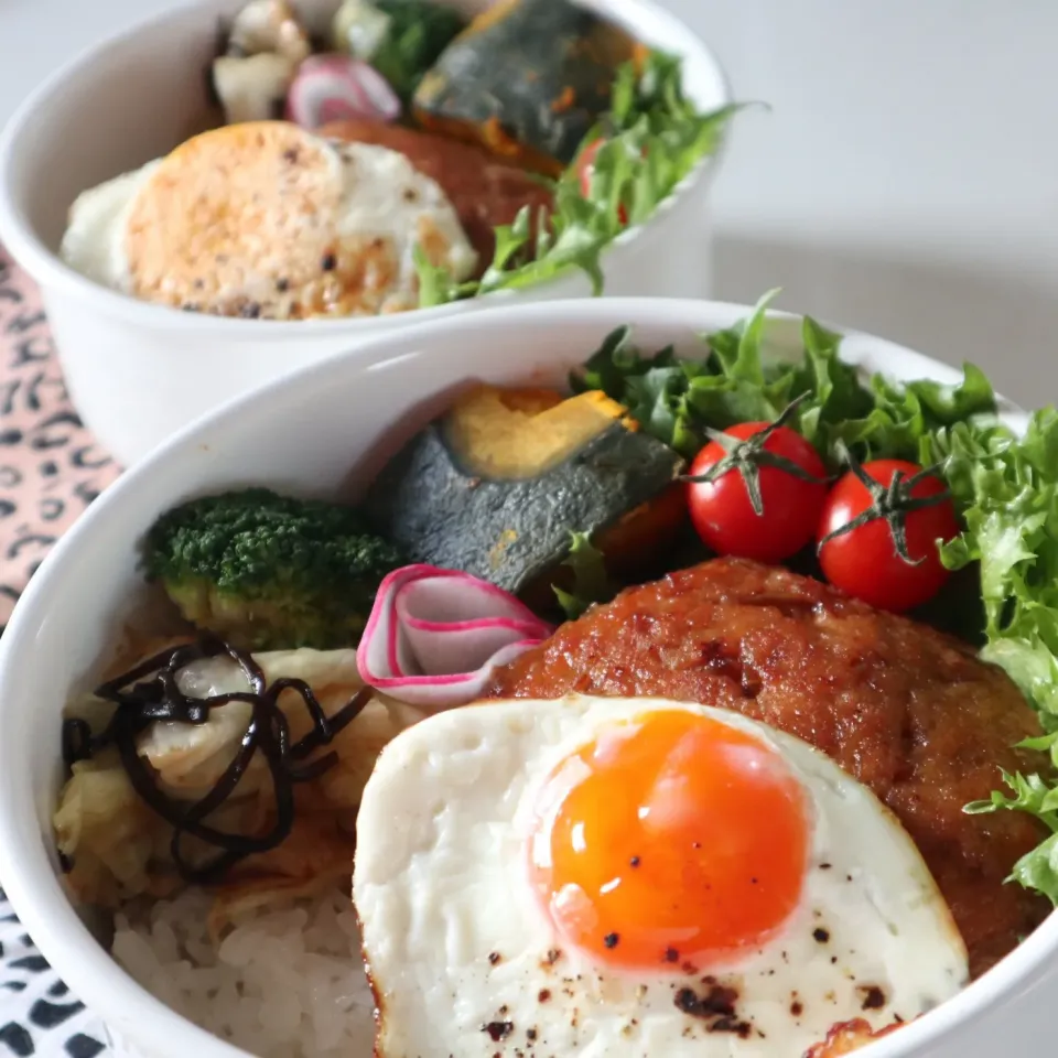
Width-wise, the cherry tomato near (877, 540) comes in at 26 mm.
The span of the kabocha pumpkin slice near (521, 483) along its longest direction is 58 mm.
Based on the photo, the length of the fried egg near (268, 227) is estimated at 84 mm.
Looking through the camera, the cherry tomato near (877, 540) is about 359 mm away.
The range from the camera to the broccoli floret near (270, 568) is 364 mm.
